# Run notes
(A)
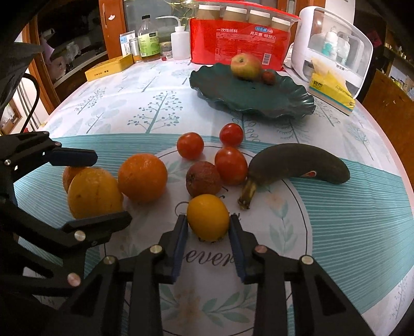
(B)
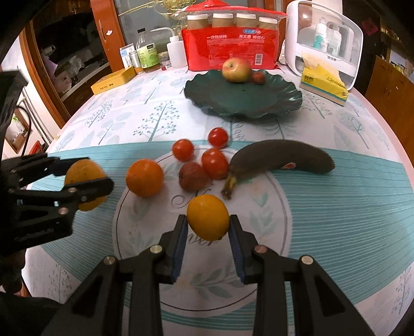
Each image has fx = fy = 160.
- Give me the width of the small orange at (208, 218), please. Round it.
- 0.03 meters
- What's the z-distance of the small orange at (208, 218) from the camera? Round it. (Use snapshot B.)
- 0.11 meters
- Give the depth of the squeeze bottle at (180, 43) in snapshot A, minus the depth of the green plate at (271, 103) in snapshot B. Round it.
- 0.11 meters
